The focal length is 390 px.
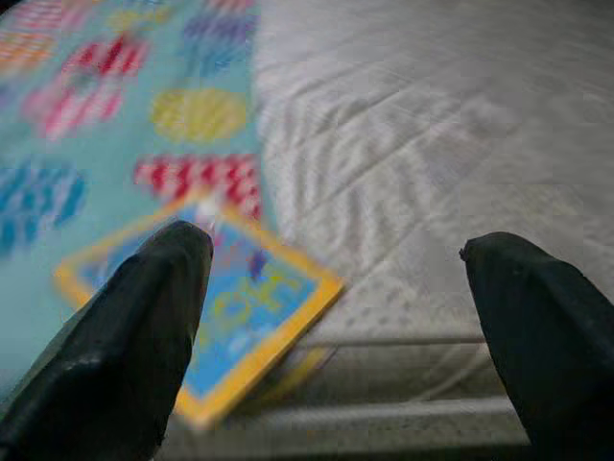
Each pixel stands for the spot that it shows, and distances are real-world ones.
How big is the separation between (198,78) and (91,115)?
17.4 centimetres

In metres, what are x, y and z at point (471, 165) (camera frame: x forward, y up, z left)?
(0.517, 0.083, -0.216)

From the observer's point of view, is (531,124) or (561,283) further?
(531,124)

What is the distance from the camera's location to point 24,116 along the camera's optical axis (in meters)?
0.49

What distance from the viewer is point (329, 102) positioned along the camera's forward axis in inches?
23.93

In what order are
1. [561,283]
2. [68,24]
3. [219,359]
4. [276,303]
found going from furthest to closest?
[68,24]
[276,303]
[219,359]
[561,283]

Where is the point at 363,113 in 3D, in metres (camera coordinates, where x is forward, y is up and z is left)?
(0.593, 0.173, -0.083)

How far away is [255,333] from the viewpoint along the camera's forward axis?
300 mm

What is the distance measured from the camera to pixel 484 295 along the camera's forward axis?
94 mm

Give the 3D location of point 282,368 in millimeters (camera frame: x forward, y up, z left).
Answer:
(302, -108, 20)

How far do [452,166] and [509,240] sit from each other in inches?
17.77

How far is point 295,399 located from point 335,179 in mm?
254

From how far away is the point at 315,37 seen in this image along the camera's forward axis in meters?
0.80

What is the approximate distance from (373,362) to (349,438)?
11.5cm

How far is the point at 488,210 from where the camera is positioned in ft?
1.49

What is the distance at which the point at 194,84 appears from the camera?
0.59 metres

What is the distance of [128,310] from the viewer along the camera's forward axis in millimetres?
62

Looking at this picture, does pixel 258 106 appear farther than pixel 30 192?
Yes

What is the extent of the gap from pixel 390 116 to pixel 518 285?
0.55 metres

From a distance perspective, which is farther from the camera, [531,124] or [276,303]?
[531,124]

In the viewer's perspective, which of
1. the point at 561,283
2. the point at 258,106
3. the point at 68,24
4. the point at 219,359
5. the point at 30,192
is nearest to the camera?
the point at 561,283

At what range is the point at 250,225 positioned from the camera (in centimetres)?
38.4

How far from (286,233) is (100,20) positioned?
640 millimetres
